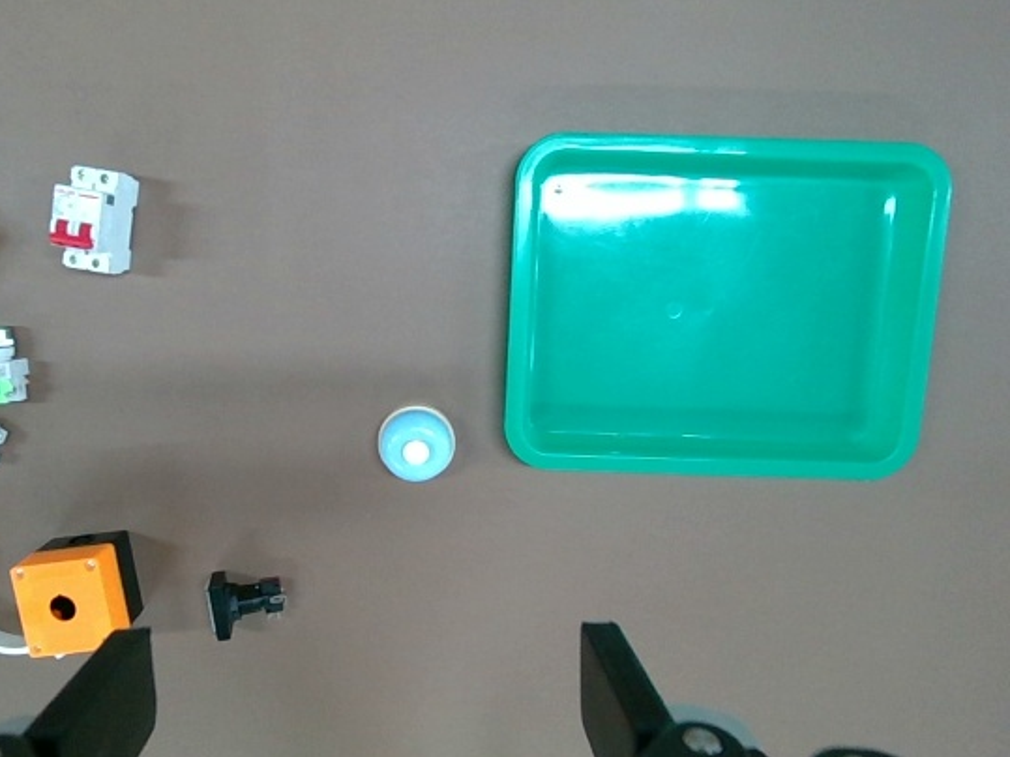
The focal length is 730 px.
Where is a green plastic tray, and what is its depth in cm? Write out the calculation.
Location: (724, 296)
Edge pixels: (510, 299), (933, 312)
Apparent size = sqrt((933 - 510)^2 + (312 - 299)^2) = 423 px
True size: about 33.1 cm
Distance from the camera = focal length * true size / apparent size = 730 * 33.1 / 423 = 57.1 cm
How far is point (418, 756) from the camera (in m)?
0.659
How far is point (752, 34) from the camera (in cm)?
55.9
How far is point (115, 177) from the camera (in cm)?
54.7
